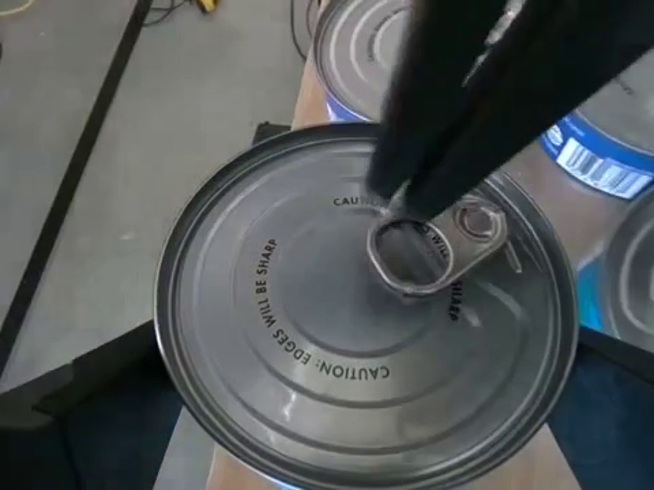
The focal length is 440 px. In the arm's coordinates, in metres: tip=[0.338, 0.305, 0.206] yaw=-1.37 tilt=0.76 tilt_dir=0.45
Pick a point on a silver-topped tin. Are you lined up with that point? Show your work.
Silver-topped tin: pixel (371, 294)
Spot straight below the gripper: (359, 326)
Error right in the picture ≈ 0.006 m
Error up in the picture ≈ 0.000 m
Picture right, in the arm's axes = (cos(yaw), sin(yaw)) = (cos(-1.37), sin(-1.37)) = (0.199, -0.980)
Picture up, in the arm's axes = (-sin(yaw), cos(yaw)) = (0.980, 0.199)
Move = error right · picture right + error up · picture up = 0.006 · (0.199, -0.980) + 0.000 · (0.980, 0.199) = (0.001, -0.006) m
Goal = tip + move = (0.338, 0.305) + (0.001, -0.006) = (0.339, 0.299) m
Length of the move = √(0.001² + (-0.006)²) = 0.006 m
Lined up (within 0.02 m)? 0.006 < 0.02, so yes
